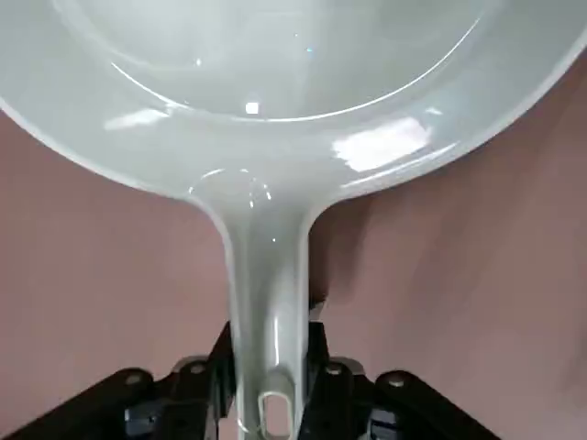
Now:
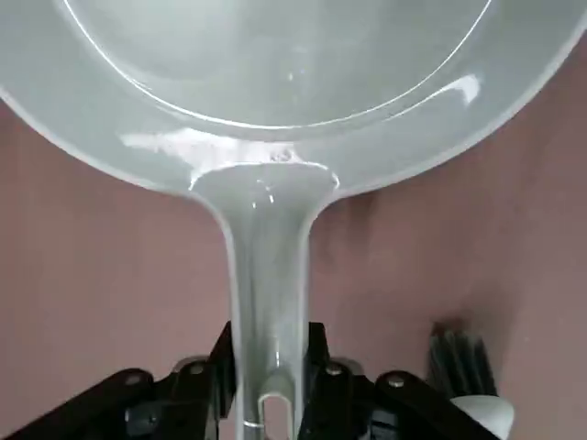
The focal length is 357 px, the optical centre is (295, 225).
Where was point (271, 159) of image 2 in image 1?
moved
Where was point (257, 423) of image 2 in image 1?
moved
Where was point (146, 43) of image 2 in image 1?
out of view
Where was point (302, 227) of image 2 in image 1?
moved
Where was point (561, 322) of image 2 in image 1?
out of view
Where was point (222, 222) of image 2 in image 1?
moved
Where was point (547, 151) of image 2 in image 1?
out of view
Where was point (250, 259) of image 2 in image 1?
moved
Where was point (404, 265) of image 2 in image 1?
out of view
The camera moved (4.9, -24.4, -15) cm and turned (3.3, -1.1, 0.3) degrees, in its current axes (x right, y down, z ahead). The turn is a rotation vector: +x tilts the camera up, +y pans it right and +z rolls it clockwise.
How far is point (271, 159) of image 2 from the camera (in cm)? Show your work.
Match in image 1: it moved, so can't triangulate
Depth by eye ≈ 14.2 cm
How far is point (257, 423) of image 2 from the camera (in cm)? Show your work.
Match in image 1: it moved, so can't triangulate
Depth by eye ≈ 12.5 cm
